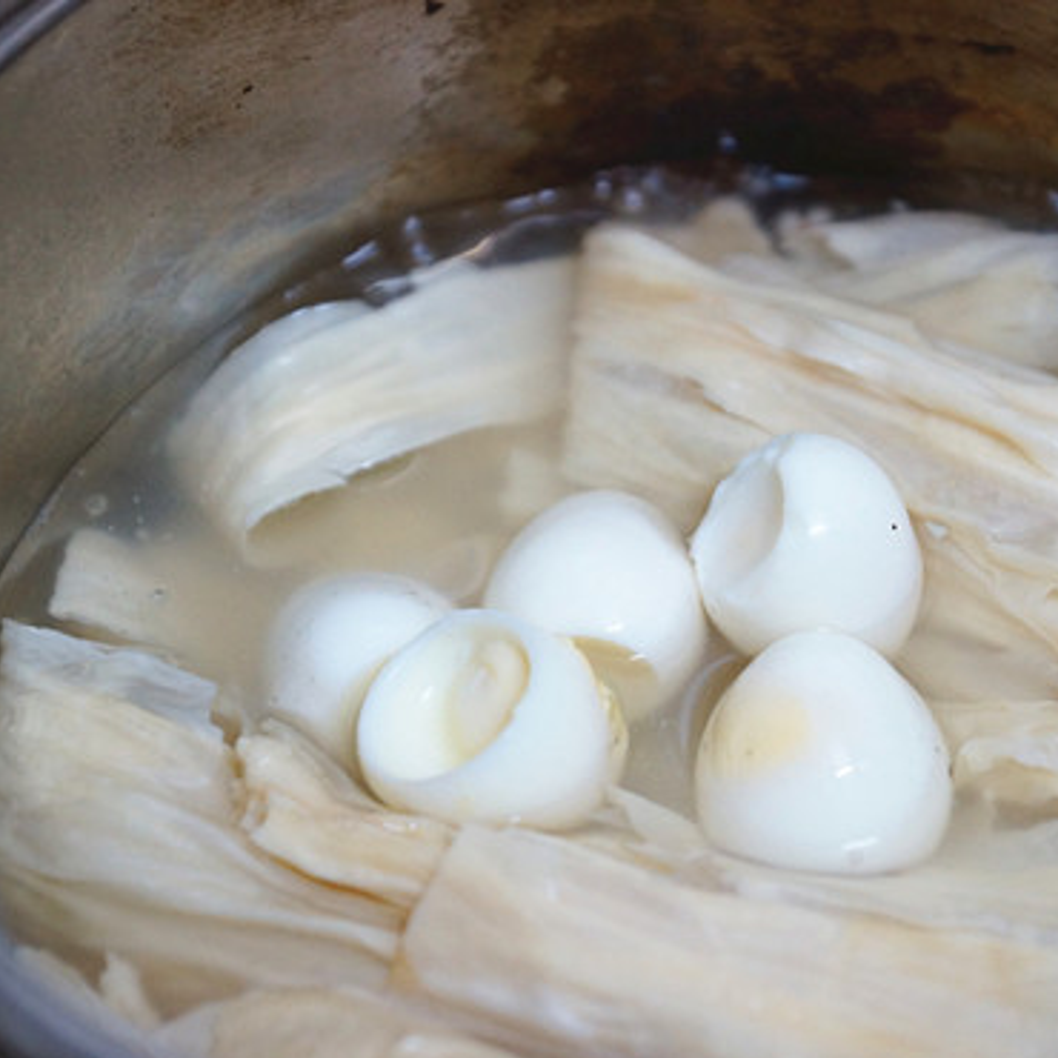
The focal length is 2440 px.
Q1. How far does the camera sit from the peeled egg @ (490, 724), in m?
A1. It's 0.25 m away.

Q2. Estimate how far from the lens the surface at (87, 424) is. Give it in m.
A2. The surface at (87, 424) sits about 0.30 m away.

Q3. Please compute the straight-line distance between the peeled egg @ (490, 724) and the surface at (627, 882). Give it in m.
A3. Around 0.02 m.

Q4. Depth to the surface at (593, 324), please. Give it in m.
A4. It's 0.30 m away.

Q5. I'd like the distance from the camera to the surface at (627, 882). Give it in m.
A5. Estimated at 0.24 m.

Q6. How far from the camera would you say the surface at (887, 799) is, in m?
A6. The camera is 0.25 m from the surface at (887, 799).

